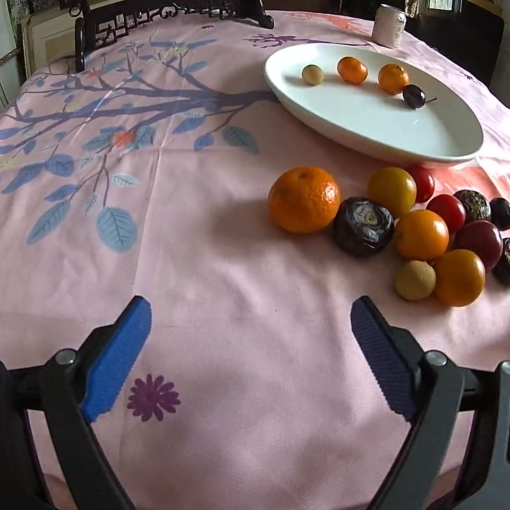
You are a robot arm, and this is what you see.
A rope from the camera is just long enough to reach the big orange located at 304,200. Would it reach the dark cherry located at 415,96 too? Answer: No.
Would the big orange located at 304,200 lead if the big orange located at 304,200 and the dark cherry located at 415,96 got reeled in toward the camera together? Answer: Yes.
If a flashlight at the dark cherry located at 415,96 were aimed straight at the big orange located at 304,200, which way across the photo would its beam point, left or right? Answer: Left.
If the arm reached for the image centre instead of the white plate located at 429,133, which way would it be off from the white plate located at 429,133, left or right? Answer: Left.
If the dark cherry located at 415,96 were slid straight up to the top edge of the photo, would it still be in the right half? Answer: Yes.
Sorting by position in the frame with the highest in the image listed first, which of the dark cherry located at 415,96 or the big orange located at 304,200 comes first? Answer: The dark cherry.
